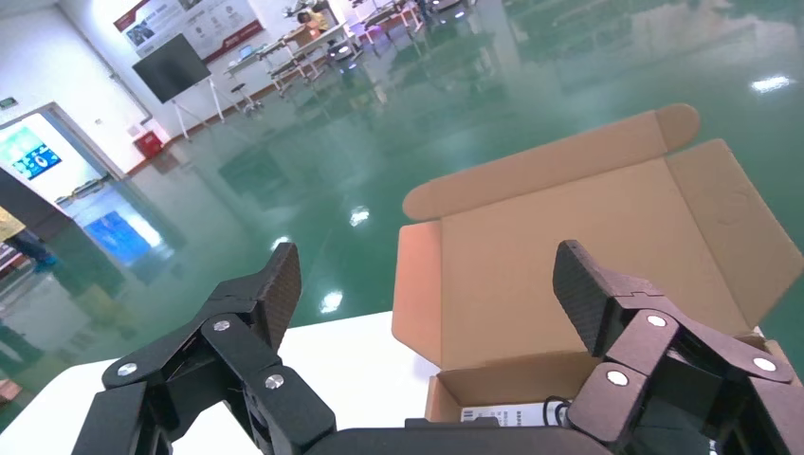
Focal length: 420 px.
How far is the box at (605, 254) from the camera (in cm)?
32.6
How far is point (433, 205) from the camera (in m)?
0.459
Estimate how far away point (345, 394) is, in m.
0.476
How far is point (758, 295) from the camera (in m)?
0.264
